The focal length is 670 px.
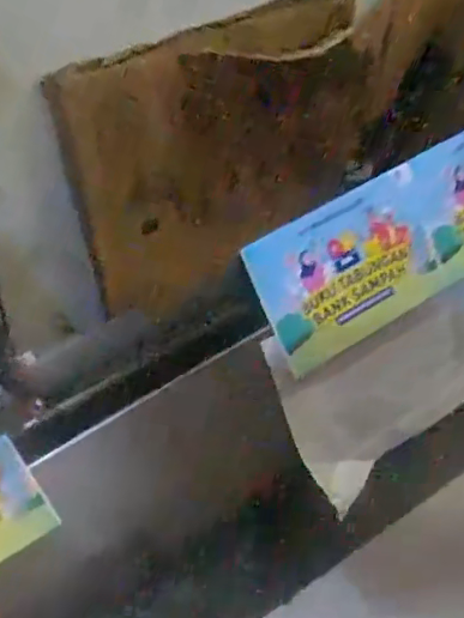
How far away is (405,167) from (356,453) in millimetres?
263

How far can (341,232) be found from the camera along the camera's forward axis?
51.3 centimetres

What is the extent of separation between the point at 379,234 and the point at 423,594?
11.37 inches

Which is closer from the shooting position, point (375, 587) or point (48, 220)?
point (375, 587)

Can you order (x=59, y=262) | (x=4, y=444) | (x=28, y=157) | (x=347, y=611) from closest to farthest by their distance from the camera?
1. (x=4, y=444)
2. (x=347, y=611)
3. (x=28, y=157)
4. (x=59, y=262)

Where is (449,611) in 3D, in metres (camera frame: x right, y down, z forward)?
(0.169, 0.236, 0.497)

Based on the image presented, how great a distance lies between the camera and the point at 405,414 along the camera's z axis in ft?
2.072

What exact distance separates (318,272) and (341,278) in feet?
0.068

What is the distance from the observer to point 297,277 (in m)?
0.508

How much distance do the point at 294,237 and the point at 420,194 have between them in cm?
11.4

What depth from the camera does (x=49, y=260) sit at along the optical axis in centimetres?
106.6

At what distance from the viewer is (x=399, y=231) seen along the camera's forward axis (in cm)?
53.4

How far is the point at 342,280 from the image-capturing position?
0.520 metres

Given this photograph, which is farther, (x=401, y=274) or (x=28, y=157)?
(x=28, y=157)

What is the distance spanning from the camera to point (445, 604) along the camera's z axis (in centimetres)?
50.2

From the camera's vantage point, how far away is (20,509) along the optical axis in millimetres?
442

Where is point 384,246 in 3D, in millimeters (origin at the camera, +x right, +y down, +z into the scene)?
(121, -49, 530)

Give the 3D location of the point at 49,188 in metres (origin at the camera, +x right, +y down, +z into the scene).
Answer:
(-0.268, -0.176, 1.018)

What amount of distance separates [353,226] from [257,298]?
0.309 ft

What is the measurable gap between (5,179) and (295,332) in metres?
0.637

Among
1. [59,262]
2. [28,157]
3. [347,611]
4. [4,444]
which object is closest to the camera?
[4,444]

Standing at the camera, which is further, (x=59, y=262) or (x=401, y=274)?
(x=59, y=262)

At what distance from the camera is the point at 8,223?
1.028 meters
